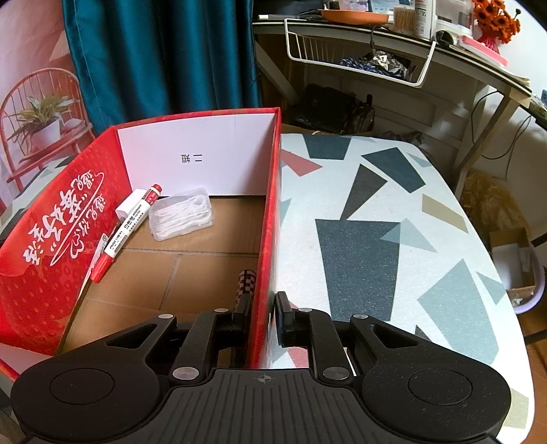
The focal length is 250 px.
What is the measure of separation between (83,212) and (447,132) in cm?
117.5

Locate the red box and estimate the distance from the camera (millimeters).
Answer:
(268, 232), 125 millimeters

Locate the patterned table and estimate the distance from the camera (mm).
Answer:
(376, 239), 292 mm

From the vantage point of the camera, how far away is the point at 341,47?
18.95 inches

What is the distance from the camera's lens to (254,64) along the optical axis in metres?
0.56

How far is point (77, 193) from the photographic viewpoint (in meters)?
0.22

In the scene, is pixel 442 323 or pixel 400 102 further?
pixel 400 102

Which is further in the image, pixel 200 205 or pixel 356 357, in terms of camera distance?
pixel 200 205

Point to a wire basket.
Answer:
[359,58]

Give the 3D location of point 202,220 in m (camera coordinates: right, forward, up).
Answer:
(-0.073, 0.299, 0.022)

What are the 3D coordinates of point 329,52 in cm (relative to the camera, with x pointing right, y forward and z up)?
(16.3, 49.6, 46.4)

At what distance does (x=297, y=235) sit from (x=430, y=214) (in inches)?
8.34

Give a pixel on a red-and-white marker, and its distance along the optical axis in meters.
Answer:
(128, 224), 0.277 meters

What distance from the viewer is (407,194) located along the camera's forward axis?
0.35m

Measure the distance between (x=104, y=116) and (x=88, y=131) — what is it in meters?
0.56

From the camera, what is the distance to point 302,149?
0.45 metres

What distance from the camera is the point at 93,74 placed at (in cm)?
38.0

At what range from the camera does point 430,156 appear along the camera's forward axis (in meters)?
0.89

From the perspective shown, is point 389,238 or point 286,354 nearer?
point 286,354

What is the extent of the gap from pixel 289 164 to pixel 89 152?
30.7 centimetres

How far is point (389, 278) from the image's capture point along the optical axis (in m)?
0.25
